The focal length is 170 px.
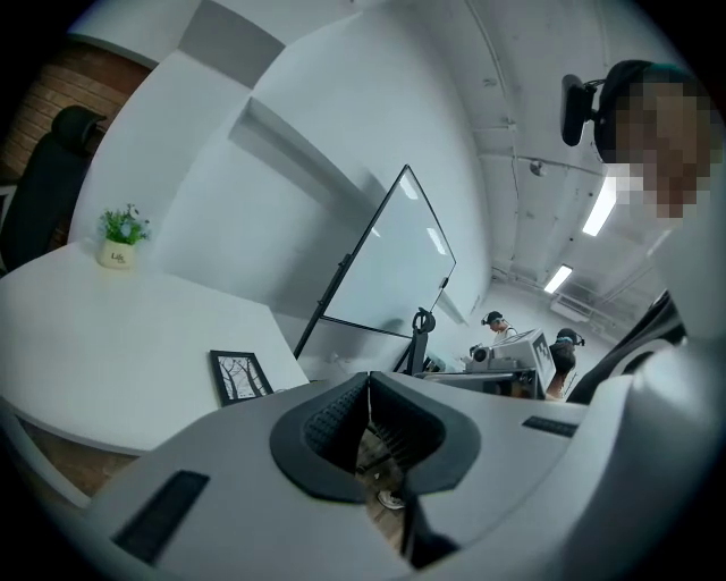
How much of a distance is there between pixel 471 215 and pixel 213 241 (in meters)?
2.744

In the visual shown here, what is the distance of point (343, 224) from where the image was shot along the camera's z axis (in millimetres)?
1046

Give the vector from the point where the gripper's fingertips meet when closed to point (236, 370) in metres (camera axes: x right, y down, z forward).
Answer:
(-0.295, 0.126, 0.194)

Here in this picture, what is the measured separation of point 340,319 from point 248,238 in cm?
62.7

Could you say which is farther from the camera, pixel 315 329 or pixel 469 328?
pixel 469 328

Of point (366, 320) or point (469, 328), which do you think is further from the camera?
point (469, 328)

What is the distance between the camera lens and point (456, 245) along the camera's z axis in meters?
2.025

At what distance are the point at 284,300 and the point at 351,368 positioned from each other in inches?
42.42

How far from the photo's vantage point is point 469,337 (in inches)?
183.20

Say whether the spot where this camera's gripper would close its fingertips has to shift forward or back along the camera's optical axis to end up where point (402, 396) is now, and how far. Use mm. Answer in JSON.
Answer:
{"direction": "back", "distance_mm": 36}

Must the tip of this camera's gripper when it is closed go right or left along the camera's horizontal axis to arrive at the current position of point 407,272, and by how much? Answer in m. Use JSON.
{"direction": "right", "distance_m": 0.280}

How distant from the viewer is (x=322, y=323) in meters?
1.217

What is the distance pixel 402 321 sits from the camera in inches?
54.53

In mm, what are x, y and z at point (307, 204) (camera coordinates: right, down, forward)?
(-321, -463, 857)

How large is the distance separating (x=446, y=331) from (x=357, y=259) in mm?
3101

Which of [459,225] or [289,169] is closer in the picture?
[289,169]

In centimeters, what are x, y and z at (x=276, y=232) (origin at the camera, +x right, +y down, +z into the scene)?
(-46.9, -29.7, 80.6)

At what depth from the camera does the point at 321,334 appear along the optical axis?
4.085 ft

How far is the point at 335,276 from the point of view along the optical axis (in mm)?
806

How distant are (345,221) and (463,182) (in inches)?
62.75

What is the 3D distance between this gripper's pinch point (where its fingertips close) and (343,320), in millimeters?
833

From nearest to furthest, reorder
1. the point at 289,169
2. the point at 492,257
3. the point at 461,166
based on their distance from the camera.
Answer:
1. the point at 289,169
2. the point at 461,166
3. the point at 492,257

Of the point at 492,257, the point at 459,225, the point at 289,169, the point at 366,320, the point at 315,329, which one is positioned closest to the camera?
the point at 289,169

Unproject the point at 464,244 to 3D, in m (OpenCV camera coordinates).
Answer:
(1.407, -0.644, 2.236)

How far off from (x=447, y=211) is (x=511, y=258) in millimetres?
3227

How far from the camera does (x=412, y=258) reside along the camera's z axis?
1152 millimetres

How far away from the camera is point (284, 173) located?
71.1 cm
